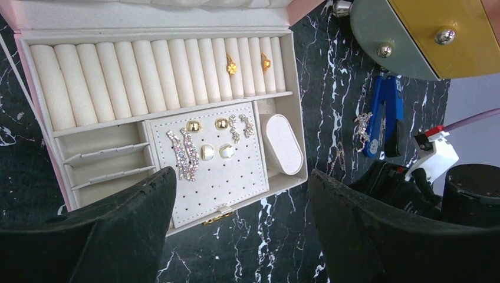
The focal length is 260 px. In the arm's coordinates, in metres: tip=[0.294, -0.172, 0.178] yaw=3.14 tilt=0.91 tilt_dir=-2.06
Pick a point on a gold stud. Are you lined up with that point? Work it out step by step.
Gold stud: at (193, 127)
Where the gripper would land if lowered straight down: (189, 154)
Error right in the image ≈ 0.004 m
Error up in the image ≈ 0.025 m
Image right, in the arm's axes = (cos(yaw), sin(yaw)) = (cos(3.14), sin(3.14)) = (-1.000, 0.002)
Image up, in the arm's axes = (-sin(yaw), cos(yaw)) = (-0.002, -1.000)
Move = error right × image right + error up × image up = 0.004 × (-1.000, 0.002) + 0.025 × (-0.002, -1.000) = (-0.004, -0.025) m
New position = tip + move = (0.294, -0.172) + (-0.004, -0.025) = (0.290, -0.197) m
Length of the move = √((-0.004)² + (-0.025)²) = 0.025 m
Lined up (within 0.02 m)? 0.025 ≥ 0.02, so no
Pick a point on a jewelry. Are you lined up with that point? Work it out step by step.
Jewelry: at (249, 126)
Where the gripper would land if lowered straight down: (189, 154)
Error right in the image ≈ 0.062 m
Error up in the image ≈ 0.024 m
Image right, in the arm's axes = (cos(yaw), sin(yaw)) = (cos(3.14), sin(3.14)) = (-1.000, 0.002)
Image up, in the arm's axes = (-sin(yaw), cos(yaw)) = (-0.002, -1.000)
Move = error right × image right + error up × image up = 0.062 × (-1.000, 0.002) + 0.024 × (-0.002, -1.000) = (-0.062, -0.024) m
New position = tip + move = (0.294, -0.172) + (-0.062, -0.024) = (0.232, -0.196) m
Length of the move = √((-0.062)² + (-0.024)²) = 0.066 m
Lined up (within 0.02 m)? 0.066 ≥ 0.02, so no
